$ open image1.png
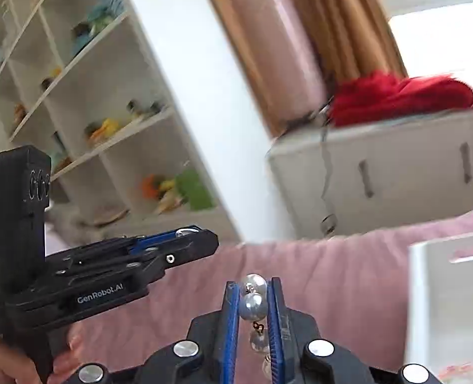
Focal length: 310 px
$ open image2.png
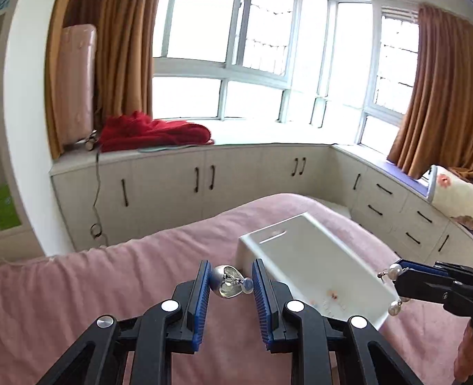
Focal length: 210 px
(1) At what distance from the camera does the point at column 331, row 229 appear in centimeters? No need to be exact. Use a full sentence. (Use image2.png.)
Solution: Relative to the camera, the point at column 331, row 229 sits at a depth of 56 cm.
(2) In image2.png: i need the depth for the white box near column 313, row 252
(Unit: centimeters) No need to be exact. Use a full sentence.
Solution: Seen from the camera, the white box near column 313, row 252 lies at a depth of 45 cm.
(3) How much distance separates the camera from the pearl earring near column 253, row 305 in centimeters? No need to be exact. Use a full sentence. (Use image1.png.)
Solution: The camera sees the pearl earring near column 253, row 305 at a depth of 10 cm.
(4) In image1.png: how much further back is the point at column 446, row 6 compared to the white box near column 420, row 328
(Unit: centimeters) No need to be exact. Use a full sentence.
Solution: Subtracting the depth of the white box near column 420, row 328 from that of the point at column 446, row 6 gives 76 cm.
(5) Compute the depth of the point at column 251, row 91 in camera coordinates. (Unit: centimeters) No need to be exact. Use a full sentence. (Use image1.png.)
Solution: The range from the camera to the point at column 251, row 91 is 108 cm.
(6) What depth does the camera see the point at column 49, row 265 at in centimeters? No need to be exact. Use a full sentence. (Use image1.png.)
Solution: The point at column 49, row 265 sits 17 cm from the camera.
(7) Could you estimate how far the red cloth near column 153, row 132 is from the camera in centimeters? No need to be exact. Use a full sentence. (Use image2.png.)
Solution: The distance from the camera to the red cloth near column 153, row 132 is 88 cm.
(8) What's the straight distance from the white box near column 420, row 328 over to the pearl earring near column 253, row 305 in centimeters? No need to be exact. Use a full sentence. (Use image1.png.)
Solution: As the crow flies, the white box near column 420, row 328 to the pearl earring near column 253, row 305 is 23 cm.
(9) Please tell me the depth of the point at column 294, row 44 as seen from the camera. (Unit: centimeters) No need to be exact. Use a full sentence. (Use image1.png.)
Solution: Looking through the camera, the point at column 294, row 44 is about 105 cm away.
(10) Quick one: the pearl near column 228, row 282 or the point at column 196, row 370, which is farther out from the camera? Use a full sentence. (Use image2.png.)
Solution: Checking the point at column 196, row 370 against the pearl near column 228, row 282, the farther from the camera turns out to be the point at column 196, row 370.
